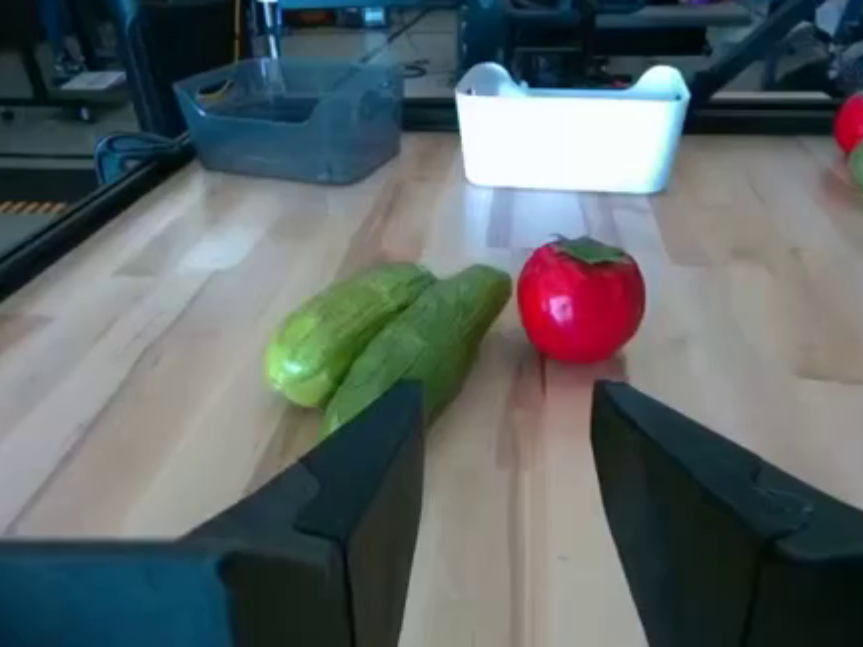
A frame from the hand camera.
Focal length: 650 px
<question>Which way should the camera pan to bring the red tomato at pixel <580, 286> to the middle of the frame: left or right?</question>
<answer>Right.</answer>
<question>If someone said the green cucumber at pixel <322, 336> is to the right of the red tomato at pixel <580, 286> in this photo, would they be wrong?</question>
<answer>Yes.</answer>
